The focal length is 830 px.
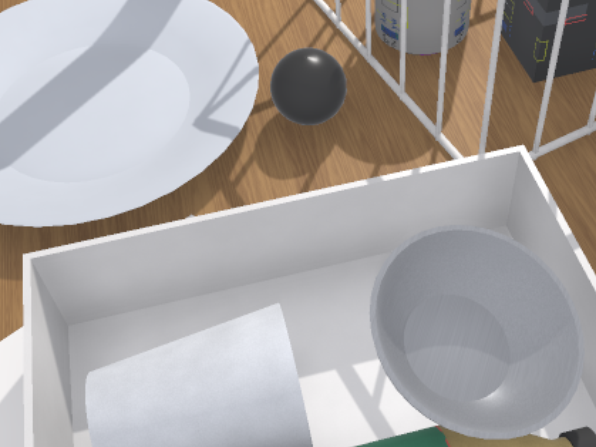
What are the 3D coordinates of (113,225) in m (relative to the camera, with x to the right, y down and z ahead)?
(-0.128, 0.001, 0.584)

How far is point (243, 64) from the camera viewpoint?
0.647m

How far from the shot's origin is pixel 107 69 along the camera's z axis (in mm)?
683

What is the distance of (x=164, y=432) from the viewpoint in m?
0.406

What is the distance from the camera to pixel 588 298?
443 millimetres

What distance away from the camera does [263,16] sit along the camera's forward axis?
71.7 cm

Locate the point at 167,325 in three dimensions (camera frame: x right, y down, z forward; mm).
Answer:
(-82, 64, 526)

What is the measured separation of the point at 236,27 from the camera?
0.672m

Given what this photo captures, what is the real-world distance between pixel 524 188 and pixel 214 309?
207 mm

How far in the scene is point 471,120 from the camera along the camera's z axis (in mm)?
620

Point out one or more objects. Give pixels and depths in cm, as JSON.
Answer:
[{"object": "ball", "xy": [307, 86], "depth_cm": 58.7}, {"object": "plate", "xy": [81, 104], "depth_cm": 65.9}, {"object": "cup", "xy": [201, 405], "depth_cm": 40.6}]

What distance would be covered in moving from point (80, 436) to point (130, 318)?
3.16 inches

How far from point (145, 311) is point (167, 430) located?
13.9 centimetres

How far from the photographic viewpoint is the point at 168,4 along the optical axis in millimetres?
706
